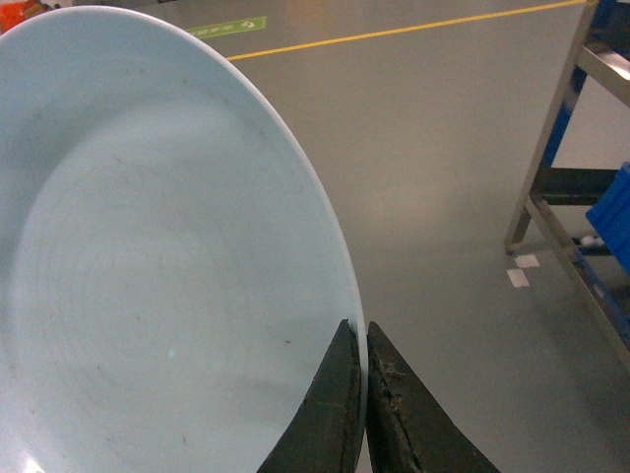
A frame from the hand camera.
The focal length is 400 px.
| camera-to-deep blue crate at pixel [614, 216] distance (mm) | 976 |
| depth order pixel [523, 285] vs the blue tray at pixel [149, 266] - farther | pixel [523, 285] |
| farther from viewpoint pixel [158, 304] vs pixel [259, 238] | pixel [158, 304] |
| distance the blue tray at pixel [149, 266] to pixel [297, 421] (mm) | 84 |
